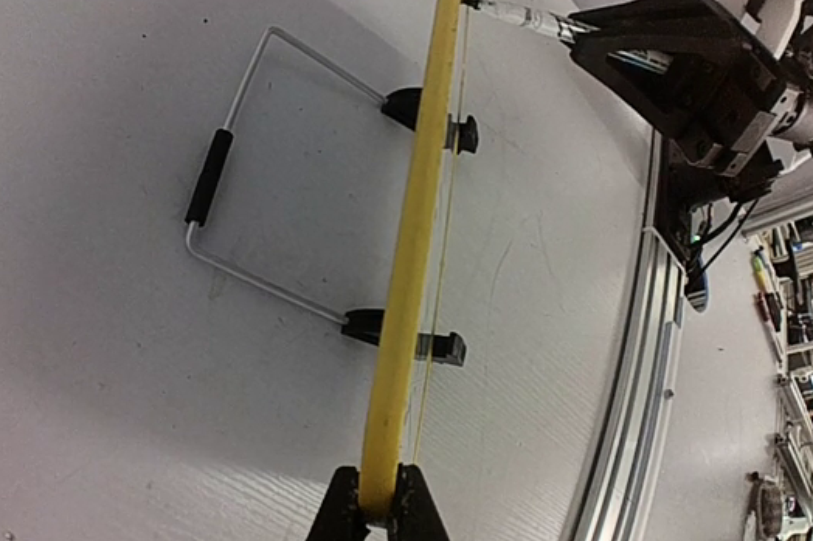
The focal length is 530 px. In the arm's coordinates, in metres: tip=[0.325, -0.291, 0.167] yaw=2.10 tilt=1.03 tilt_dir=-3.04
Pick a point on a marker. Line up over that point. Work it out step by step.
Marker: pixel (542, 22)
Where the gripper would land: (182, 454)
Gap right in the image ≈ 0.081 m
Gap up in the image ≈ 0.170 m
Image right, in the arm's axes = (cos(yaw), sin(yaw)) = (cos(2.10), sin(2.10)) = (-0.505, 0.863)
Image up, in the arm's axes = (-sin(yaw), cos(yaw)) = (-0.863, -0.505)
Move = gap right · image right + gap up · image up = 0.081 · (-0.505, 0.863) + 0.170 · (-0.863, -0.505) = (-0.188, -0.016) m
Target = tip + move = (0.325, -0.291) + (-0.188, -0.016) = (0.137, -0.307) m
Length of the move = √((-0.188)² + (-0.016)²) = 0.189 m
Lined up before moving (within 0.02 m)? 0.189 ≥ 0.02, so no
